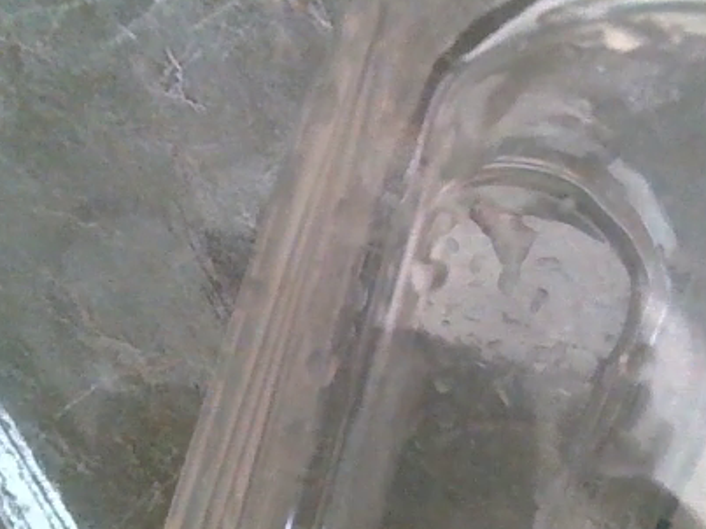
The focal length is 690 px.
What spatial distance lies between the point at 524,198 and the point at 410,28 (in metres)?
0.035

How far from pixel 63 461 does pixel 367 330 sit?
0.178ft

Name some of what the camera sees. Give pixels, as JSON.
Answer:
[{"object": "clear bottle", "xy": [536, 426]}]

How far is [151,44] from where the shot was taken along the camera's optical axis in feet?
0.374

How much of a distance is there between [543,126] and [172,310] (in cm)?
7.1

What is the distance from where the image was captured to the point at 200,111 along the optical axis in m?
0.115

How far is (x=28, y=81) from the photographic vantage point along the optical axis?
11.3cm

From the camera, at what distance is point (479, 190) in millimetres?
120

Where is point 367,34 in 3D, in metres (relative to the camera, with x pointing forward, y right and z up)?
(0.118, 0.003, 0.038)

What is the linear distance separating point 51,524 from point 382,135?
0.279ft

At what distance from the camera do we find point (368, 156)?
0.119m

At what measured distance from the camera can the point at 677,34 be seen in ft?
0.407

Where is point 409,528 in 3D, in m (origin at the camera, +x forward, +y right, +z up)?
(0.118, 0.010, -0.046)

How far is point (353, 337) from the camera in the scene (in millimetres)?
118

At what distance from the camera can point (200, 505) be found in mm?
114
